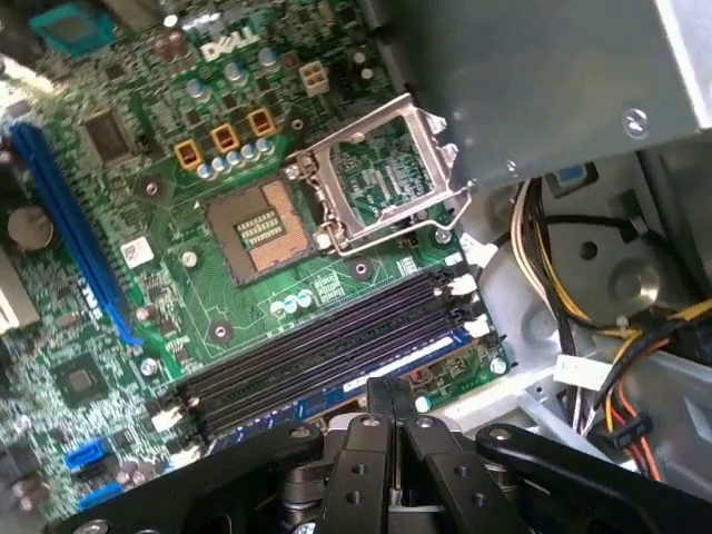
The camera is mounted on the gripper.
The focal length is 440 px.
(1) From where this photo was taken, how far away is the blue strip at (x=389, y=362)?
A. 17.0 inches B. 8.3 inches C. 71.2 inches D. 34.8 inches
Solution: B.
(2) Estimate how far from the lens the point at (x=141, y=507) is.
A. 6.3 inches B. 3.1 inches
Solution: B.
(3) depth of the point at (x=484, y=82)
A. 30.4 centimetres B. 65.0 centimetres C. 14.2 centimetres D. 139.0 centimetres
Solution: C.
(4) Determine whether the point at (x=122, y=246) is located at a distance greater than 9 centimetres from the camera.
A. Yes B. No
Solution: A.
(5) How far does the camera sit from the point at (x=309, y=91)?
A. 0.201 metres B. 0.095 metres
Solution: A.
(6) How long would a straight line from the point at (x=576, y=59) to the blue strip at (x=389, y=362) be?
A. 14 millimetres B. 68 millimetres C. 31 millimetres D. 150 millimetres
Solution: D.
